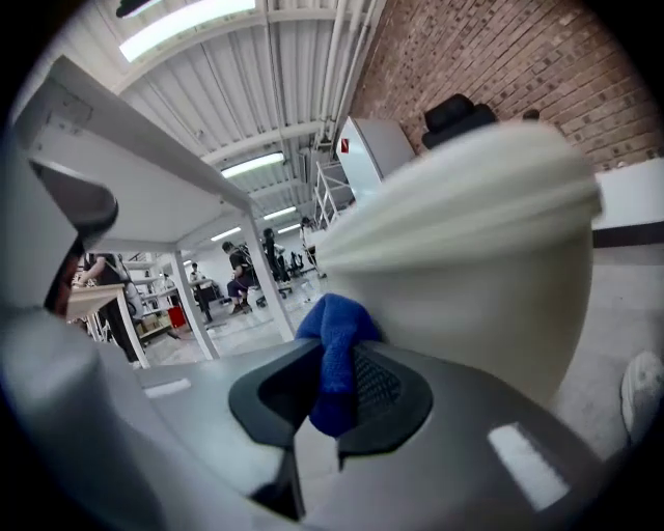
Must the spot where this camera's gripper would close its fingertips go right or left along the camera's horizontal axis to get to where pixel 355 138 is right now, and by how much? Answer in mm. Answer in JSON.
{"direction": "right", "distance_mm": 173}

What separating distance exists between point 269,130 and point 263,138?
0.673 ft

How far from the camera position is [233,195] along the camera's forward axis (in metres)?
0.509

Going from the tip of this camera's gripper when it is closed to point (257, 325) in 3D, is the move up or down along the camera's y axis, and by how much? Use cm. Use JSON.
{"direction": "down", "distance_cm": 52.9}

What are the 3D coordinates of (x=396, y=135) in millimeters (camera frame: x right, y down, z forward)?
(566, -1162, 1174)

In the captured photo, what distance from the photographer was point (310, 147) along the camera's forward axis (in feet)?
9.459

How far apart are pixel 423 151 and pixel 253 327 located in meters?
2.211

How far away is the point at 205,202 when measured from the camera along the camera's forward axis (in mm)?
451

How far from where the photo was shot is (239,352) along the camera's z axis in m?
0.786

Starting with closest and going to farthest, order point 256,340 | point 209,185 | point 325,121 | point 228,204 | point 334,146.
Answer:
point 209,185
point 228,204
point 256,340
point 325,121
point 334,146

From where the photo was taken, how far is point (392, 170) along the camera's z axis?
1124 millimetres

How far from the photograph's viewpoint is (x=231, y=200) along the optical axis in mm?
496

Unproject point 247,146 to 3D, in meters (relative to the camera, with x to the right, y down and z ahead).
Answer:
(-1.504, -1.937, 2.114)

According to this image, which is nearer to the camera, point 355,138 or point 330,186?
point 355,138

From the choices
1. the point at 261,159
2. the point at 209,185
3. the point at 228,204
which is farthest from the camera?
the point at 261,159

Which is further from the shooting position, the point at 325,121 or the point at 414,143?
the point at 325,121

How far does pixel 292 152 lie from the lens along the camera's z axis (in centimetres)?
298.3

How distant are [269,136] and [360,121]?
195.2cm

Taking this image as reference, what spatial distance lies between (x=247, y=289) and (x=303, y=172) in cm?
295.8

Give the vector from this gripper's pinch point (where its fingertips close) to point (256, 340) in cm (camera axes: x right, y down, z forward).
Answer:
(-52.1, 48.4, 80.9)

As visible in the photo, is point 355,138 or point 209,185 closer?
point 209,185

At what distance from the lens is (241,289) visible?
2.208 metres

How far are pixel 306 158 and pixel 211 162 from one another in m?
1.876

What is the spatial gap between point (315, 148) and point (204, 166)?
10.174 ft

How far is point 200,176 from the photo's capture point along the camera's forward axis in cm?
32.7

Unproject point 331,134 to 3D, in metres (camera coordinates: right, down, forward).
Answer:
(-0.077, -2.234, 2.337)

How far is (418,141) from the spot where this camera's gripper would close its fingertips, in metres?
1.736
